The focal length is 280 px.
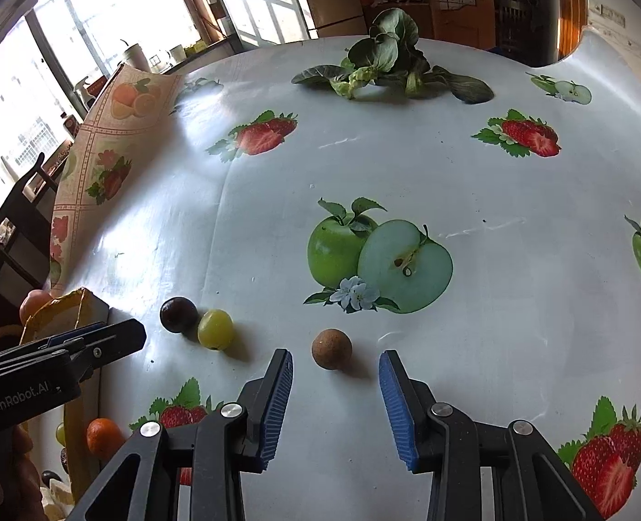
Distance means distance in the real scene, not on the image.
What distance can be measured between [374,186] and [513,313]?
12.7cm

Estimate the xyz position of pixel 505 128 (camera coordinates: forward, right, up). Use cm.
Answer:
(19.6, 16.6, 12.5)

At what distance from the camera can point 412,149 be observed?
0.206m

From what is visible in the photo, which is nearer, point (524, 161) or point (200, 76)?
point (524, 161)

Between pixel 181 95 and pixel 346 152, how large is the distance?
0.323 metres

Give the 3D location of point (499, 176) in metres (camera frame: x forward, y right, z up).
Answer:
(0.175, 0.134, 0.067)

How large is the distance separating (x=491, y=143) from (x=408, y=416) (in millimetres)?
226

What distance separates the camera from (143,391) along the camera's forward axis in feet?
0.550

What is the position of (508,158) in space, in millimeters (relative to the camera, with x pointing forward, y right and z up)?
(181, 150, 87)

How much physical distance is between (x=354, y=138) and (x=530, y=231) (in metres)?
0.159

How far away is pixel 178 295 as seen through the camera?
20.5 cm

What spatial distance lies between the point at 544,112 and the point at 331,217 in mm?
265

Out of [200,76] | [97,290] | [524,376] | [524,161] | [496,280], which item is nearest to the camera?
[524,376]

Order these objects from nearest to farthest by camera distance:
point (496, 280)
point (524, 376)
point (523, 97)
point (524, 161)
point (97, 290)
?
point (524, 376), point (496, 280), point (524, 161), point (523, 97), point (97, 290)

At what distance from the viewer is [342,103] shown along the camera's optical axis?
0.255 m

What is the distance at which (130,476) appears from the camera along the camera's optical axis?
0.044m

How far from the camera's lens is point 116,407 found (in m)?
0.165

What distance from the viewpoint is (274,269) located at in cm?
18.7

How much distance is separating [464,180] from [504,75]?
0.227 m

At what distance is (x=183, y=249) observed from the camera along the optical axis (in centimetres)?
22.3

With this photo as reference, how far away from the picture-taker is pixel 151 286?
22.0cm

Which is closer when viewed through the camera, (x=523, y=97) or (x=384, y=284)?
(x=384, y=284)
